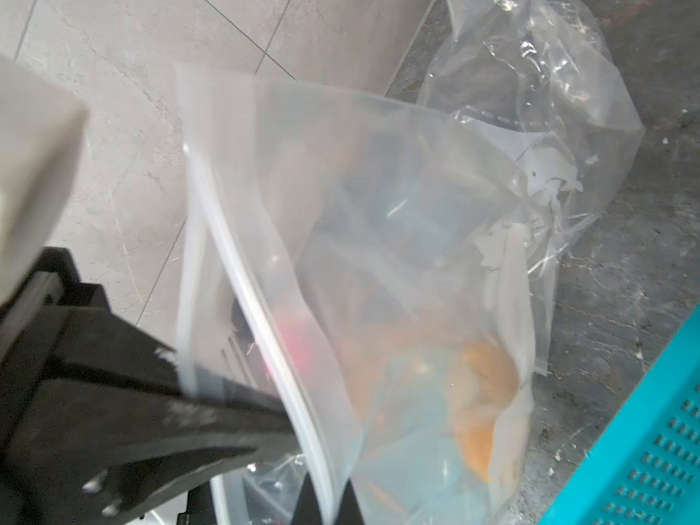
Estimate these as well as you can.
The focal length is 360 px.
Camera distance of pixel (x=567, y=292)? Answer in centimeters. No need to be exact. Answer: Approx. 32 cm.
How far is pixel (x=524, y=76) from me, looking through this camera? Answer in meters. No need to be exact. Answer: Approx. 0.38 m.
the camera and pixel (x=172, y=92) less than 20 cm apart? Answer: No.
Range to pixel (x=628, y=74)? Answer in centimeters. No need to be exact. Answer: Approx. 34 cm.
